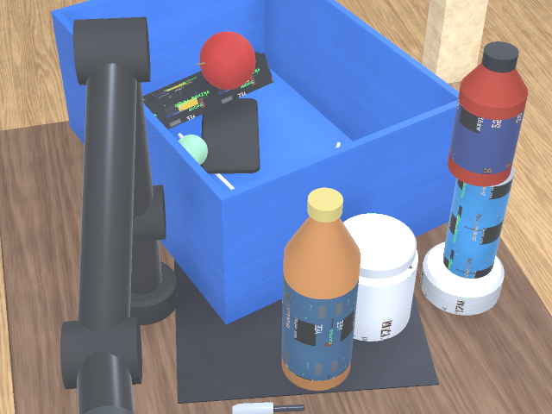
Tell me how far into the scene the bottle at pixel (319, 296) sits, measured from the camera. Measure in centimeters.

About 83.5 centimetres from the camera.

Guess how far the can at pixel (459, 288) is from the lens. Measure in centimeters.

Approximately 98.1 centimetres.

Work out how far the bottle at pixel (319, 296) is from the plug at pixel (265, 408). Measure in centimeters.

Around 13.4 centimetres, point to point.

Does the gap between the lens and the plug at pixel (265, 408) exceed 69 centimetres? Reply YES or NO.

YES.

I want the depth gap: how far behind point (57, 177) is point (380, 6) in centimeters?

About 194.1 centimetres.

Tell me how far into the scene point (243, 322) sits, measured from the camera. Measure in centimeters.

Around 98.8 centimetres.

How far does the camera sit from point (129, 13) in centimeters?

It's roughly 117.6 centimetres from the lens.

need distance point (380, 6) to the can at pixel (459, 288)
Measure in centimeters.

My estimate is 225.2 centimetres.

